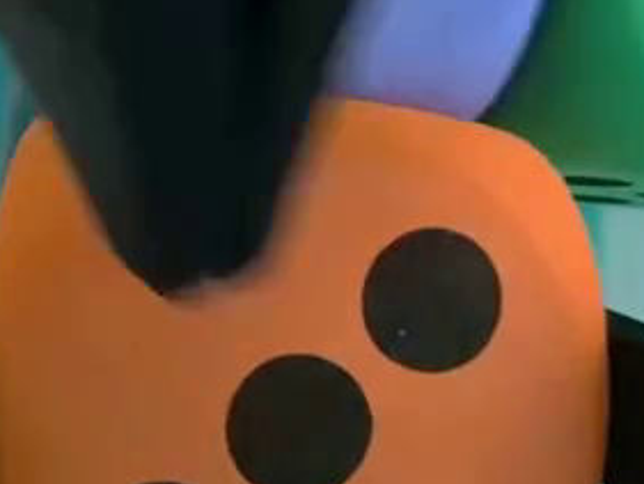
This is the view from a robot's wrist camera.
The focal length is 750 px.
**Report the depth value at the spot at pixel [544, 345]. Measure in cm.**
8.9 cm.

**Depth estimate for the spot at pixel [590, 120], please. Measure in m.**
0.116 m.

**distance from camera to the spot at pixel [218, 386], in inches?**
3.2 in.

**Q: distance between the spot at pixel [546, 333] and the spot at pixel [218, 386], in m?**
0.037 m.

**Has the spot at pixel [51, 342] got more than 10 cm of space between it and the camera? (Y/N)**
N.

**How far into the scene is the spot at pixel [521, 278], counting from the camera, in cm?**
8.8 cm.

